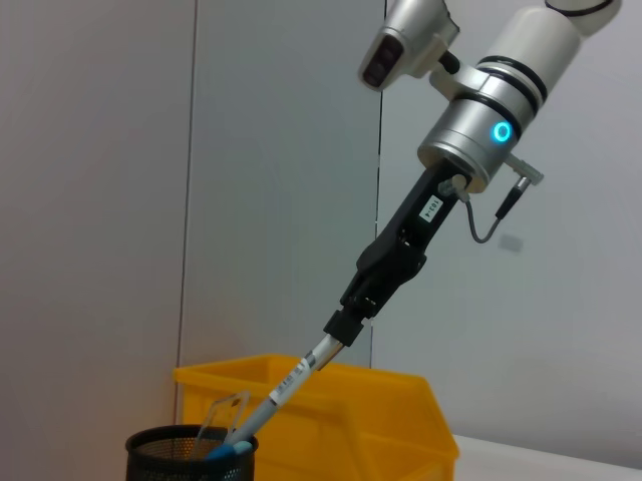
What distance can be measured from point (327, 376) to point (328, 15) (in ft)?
1.543

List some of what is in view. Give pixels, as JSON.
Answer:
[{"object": "pen", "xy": [286, 385]}]

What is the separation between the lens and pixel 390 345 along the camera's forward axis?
916 millimetres

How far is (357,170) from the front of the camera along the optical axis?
2.880 feet

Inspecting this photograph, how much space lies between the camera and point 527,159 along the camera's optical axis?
834mm

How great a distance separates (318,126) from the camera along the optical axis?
0.785 m

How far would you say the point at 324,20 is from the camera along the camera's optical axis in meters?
0.792

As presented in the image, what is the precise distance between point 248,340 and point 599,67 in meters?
0.567

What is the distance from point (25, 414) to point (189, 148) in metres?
0.272

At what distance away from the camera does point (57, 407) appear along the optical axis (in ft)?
1.565

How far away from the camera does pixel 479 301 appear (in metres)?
0.856

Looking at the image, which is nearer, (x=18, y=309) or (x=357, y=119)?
(x=18, y=309)

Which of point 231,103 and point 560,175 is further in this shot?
point 560,175

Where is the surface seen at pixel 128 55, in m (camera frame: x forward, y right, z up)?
(0.527, -0.159, 0.161)

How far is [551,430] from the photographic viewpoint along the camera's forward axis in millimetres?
806

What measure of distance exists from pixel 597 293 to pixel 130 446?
630 mm

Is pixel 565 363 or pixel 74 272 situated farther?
pixel 565 363

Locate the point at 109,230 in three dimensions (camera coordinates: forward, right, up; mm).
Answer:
(514, -171, 10)
